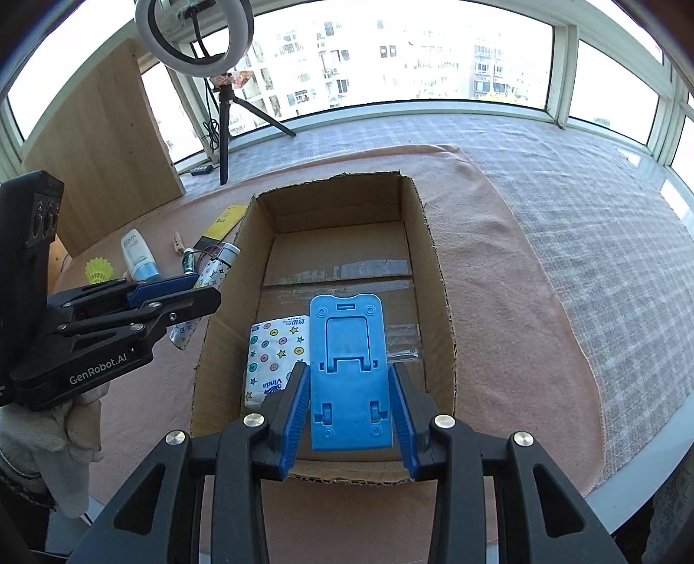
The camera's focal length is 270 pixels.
distance camera the spot at column 459, row 427
[a] 4.2 centimeters
[b] 7.4 centimeters
Answer: [b]
Roughly how far is the spot at column 227, row 198 from the spot at column 448, row 398 in the actual scene?
[a] 43.7 centimeters
[b] 7.4 centimeters
[c] 13.3 centimeters
[d] 24.1 centimeters
Answer: [a]
which of the spot at column 448, row 398 and the spot at column 549, row 339 does the camera see from farther away
[a] the spot at column 448, row 398
[b] the spot at column 549, row 339
Answer: [b]
Say how far the spot at column 549, row 339 is from the spot at column 204, row 141.
[a] 69.1 centimeters
[b] 43.1 centimeters
Answer: [a]
